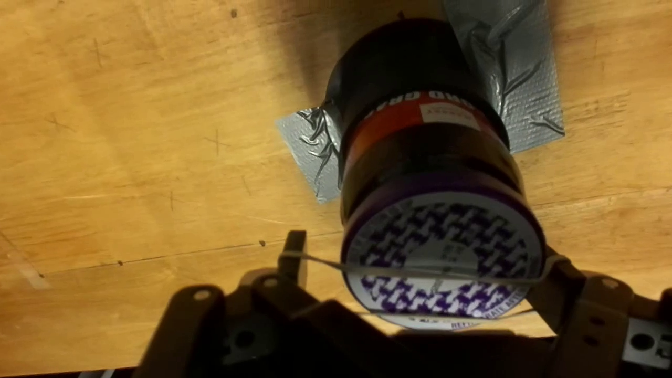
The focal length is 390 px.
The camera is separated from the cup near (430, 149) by 0.133 m.
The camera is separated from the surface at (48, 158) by 0.286 m.
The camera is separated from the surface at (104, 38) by 0.232 m.
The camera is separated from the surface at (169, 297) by 0.366 m.
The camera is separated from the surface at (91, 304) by 0.382 m.
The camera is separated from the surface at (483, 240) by 0.122 m.
